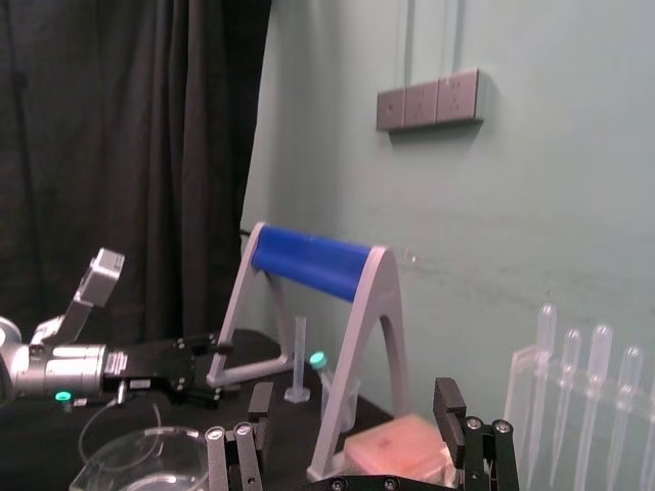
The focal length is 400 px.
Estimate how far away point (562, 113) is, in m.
0.659
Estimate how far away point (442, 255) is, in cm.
85.6
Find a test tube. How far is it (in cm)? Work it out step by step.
Position in the image: (297, 394)
Edge pixels: (297, 316), (297, 402)
Size in pixels = 402 - 316 = 86 px
Actual size ~ 13.9 cm
Distance from the camera = focal length * actual size / size in pixels = 400 * 13.9 / 86 = 64.7 cm
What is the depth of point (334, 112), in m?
1.121
